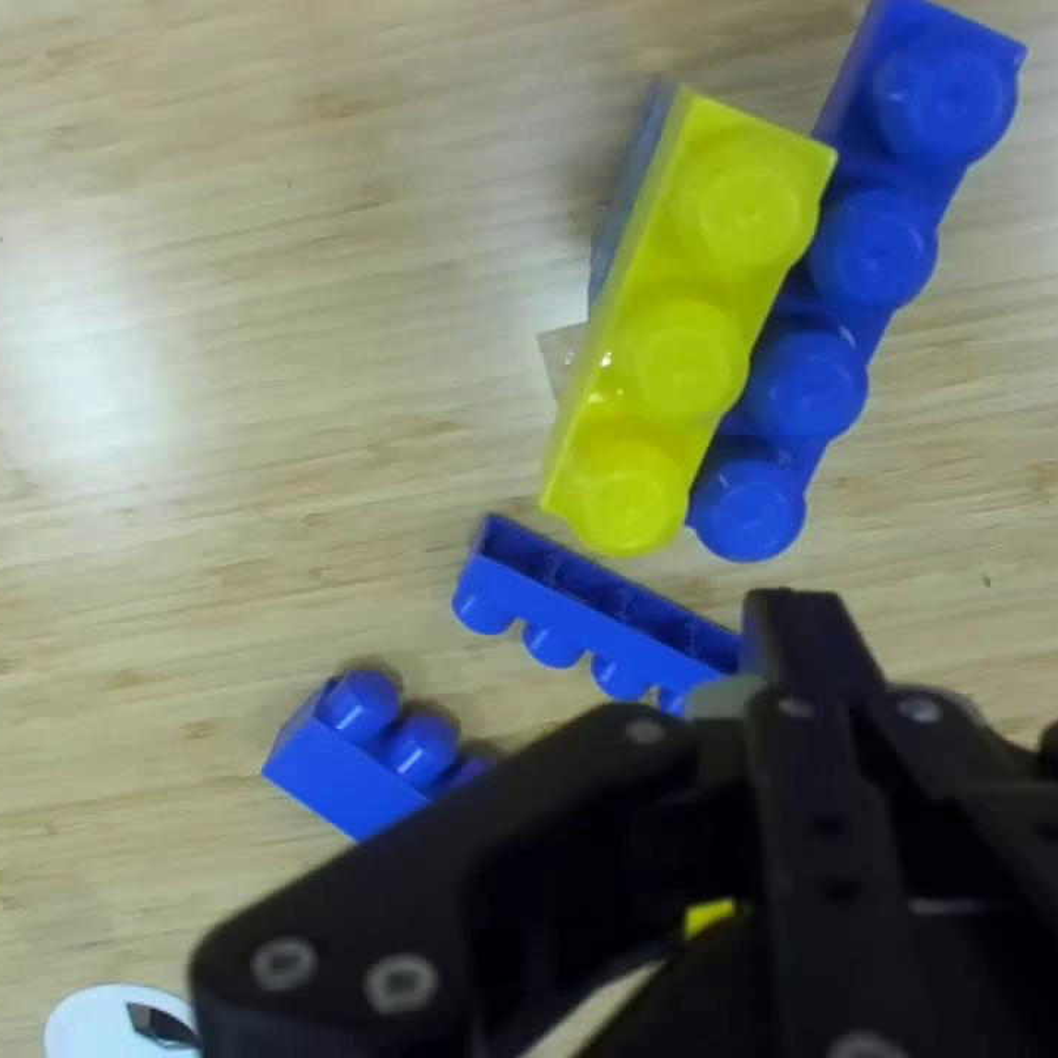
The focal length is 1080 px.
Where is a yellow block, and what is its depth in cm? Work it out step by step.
Location: (722, 225)
Edge pixels: (595, 550), (760, 121)
Size in pixels = sqrt((760 - 595)^2 + (550 - 121)^2) = 460 px
Real size: about 9.5 cm
Depth = focal length * real size / size in pixels = 1080 * 9.5 / 460 = 22.3 cm
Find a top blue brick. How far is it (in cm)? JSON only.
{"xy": [925, 97], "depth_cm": 20.8}
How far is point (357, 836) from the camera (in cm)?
46.0
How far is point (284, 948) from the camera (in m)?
0.086
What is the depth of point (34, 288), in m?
0.394
